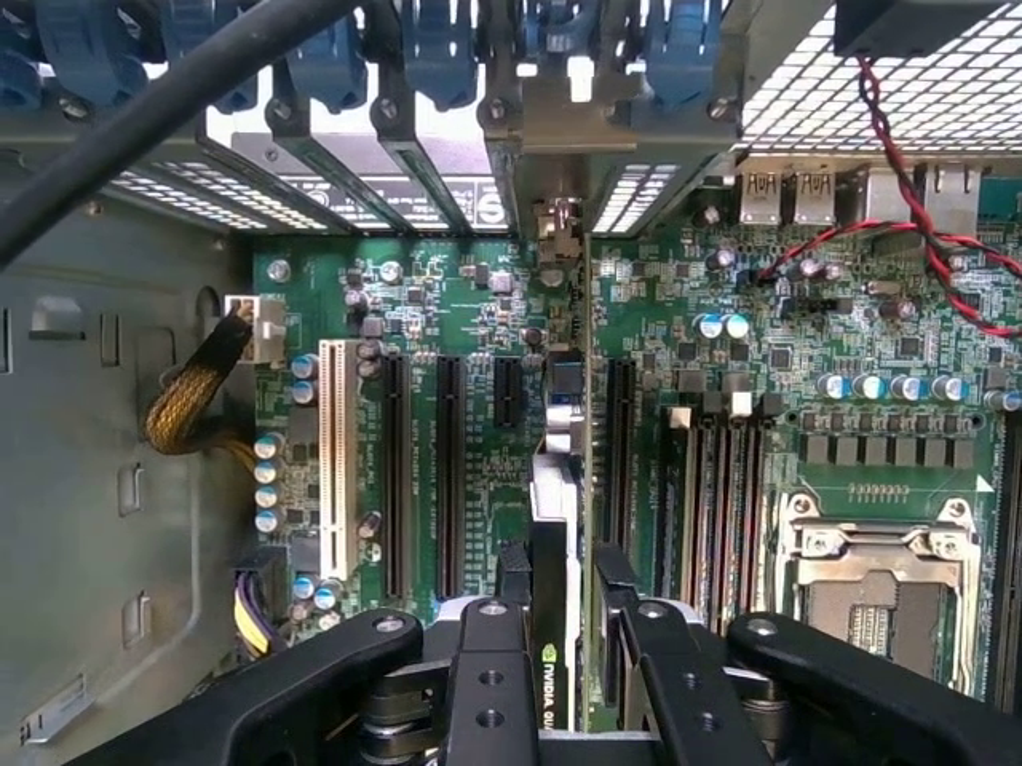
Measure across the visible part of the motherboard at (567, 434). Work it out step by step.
Actual size ≈ 27.4 cm
Edge pixels: (257, 408), (1005, 471)
Apparent size = √((1005 - 257)² + (471 - 408)²) = 751 px
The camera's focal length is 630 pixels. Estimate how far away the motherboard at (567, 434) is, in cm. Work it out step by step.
Distance = focal length · actual size / apparent size = 630 · 27.4 / 751 = 23.0 cm
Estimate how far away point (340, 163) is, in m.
0.138
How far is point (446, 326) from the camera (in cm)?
22.8
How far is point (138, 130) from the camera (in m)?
0.080
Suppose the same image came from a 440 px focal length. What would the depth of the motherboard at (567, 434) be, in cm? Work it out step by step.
Distance = focal length · actual size / apparent size = 440 · 27.4 / 751 = 16.1 cm
